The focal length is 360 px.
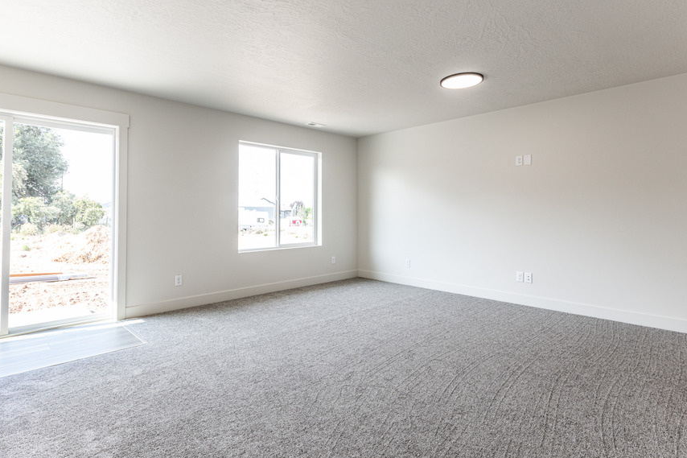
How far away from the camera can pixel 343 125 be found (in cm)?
549

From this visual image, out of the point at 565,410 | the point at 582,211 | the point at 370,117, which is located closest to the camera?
the point at 565,410

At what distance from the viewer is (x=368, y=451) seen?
173 centimetres

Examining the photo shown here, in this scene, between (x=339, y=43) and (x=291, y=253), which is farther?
(x=291, y=253)

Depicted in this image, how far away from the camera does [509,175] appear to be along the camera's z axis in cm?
470

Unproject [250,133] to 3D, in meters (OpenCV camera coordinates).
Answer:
(-1.31, -1.34, 4.92)

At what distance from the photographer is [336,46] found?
9.32ft

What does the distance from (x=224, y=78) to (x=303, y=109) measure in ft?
4.20

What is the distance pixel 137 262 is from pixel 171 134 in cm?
154

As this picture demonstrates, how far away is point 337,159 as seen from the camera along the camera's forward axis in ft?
20.1

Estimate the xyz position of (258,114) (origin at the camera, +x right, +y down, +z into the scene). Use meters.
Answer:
(-1.16, -1.56, 4.80)

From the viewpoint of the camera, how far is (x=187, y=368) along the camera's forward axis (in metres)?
2.60

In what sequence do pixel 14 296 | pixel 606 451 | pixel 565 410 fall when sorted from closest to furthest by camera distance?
1. pixel 606 451
2. pixel 565 410
3. pixel 14 296

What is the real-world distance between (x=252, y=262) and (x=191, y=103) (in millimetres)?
2209

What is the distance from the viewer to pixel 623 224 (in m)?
3.90

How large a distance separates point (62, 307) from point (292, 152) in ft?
11.8

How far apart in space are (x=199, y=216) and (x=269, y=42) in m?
2.43

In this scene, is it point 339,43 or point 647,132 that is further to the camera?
point 647,132

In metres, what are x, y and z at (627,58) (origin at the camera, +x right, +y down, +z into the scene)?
(2.42, -1.46, 3.17)

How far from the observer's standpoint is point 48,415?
6.40 ft

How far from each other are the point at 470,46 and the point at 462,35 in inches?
8.0

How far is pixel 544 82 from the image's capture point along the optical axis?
12.2 feet

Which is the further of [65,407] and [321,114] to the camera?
[321,114]
